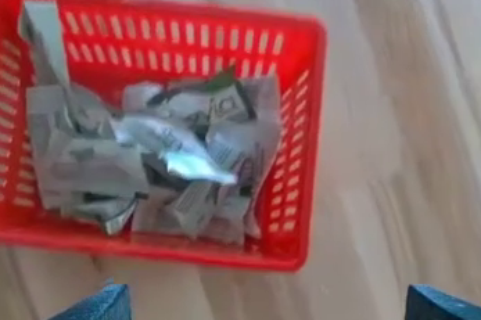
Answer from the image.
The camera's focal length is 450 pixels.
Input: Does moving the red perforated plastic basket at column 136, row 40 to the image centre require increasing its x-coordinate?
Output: yes
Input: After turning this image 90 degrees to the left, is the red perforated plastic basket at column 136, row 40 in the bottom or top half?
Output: bottom
